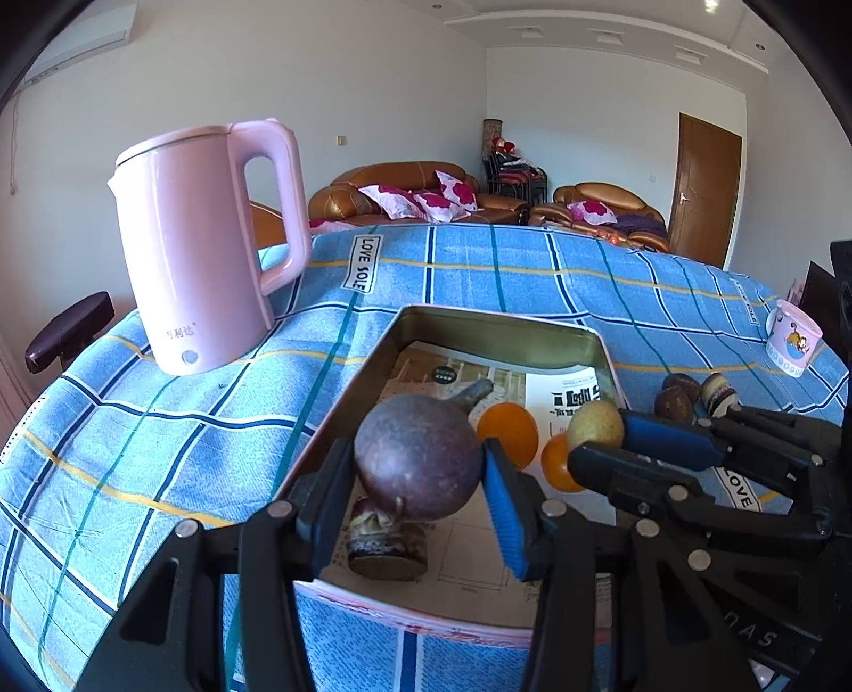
If only the left half of the picture were kept, would the pink kettle located at column 199, row 284 be cropped out?
Answer: no
If you ran a tape measure from the lens to each object, which of the purple fruit located at column 418, row 452 or the pink kettle located at column 199, row 284 would give the larger reading?
Answer: the pink kettle
If an object sitting exactly at the photo's centre swapped places with the pink kettle located at column 199, row 284, which way would that object move, right or left?
Answer: left
